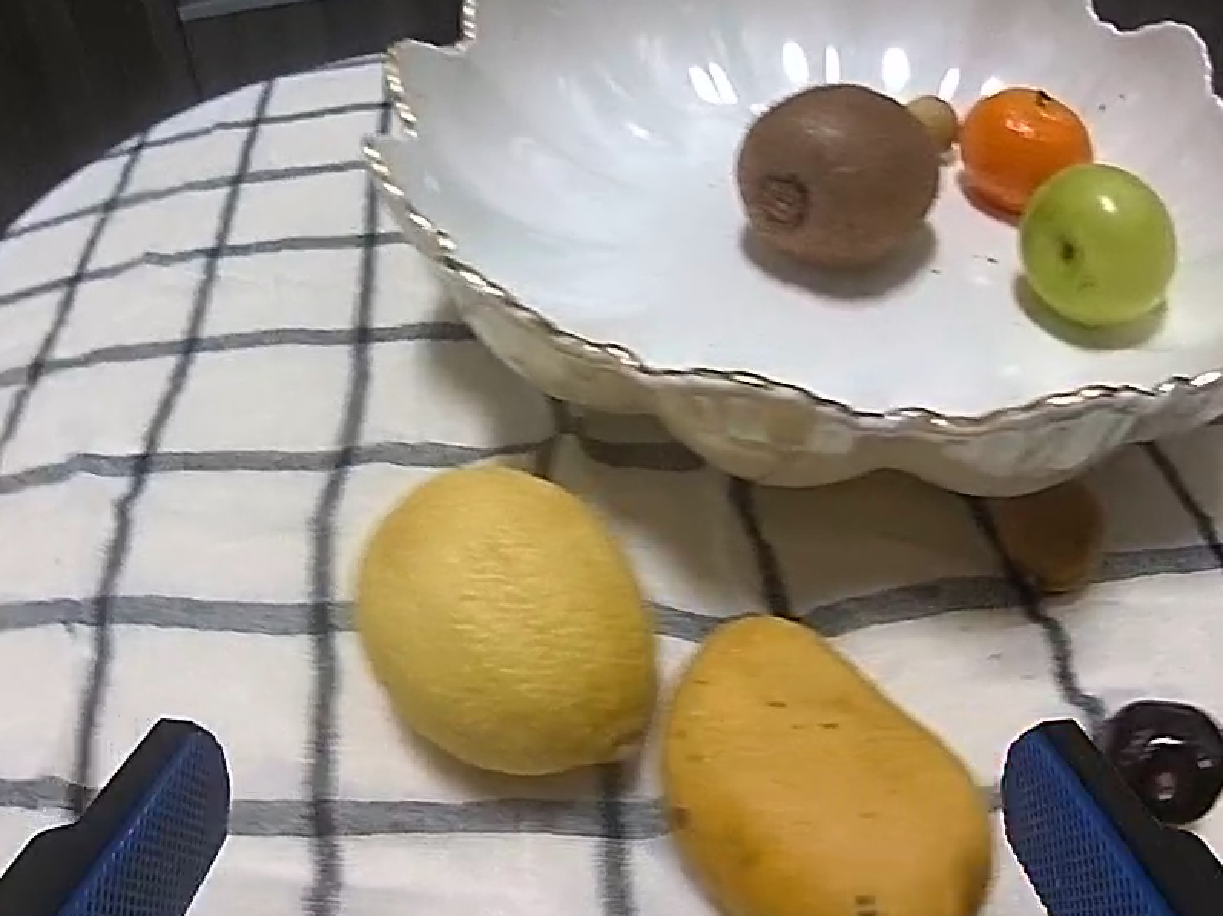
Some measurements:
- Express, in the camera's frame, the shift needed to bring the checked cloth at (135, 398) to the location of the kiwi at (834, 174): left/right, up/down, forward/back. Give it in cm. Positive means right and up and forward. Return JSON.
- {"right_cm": 21.2, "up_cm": 6.0, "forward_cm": -1.8}
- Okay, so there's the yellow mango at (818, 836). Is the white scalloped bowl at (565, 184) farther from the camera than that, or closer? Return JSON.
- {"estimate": "farther"}
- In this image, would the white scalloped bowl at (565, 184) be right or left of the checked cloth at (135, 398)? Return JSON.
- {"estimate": "right"}
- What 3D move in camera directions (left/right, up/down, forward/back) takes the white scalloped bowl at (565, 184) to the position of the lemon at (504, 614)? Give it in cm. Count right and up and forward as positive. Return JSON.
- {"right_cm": -0.2, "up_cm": -11.9, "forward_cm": -15.0}
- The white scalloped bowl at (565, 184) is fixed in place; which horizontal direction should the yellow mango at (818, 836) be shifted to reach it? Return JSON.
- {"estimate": "left"}
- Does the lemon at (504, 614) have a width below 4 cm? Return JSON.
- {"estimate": false}
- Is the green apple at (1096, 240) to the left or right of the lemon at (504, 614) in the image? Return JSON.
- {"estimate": "right"}
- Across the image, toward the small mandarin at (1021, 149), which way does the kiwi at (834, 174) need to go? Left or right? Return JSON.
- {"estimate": "right"}
